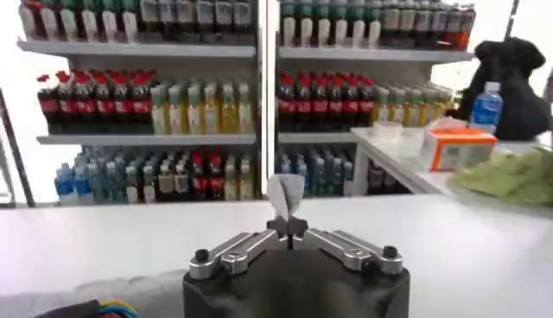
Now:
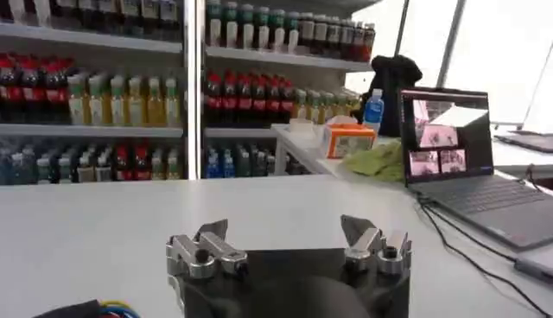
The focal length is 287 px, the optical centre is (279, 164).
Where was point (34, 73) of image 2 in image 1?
[124, 86]
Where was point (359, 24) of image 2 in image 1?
[455, 6]
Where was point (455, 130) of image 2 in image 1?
out of view
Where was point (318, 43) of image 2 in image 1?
[403, 33]
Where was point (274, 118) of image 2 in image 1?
[352, 121]
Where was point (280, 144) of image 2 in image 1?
[361, 151]
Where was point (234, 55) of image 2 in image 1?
[309, 55]
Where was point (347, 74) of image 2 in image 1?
[434, 67]
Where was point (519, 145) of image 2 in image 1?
out of view
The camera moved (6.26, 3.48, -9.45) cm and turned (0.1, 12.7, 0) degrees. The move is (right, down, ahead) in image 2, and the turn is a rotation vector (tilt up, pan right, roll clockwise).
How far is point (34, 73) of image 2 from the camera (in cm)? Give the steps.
Match in image 1: (124, 86)
Lens distortion: small
Without the rotation = (124, 86) rotated by (-0.1, -12.7, 0) degrees = (29, 74)
Disparity in x = 29 - 34 = -5 px, too small to triangulate
Estimated depth: about 108.7 cm
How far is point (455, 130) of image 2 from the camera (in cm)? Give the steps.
Match in image 1: out of view, so can't triangulate
Estimated depth: about 75.8 cm
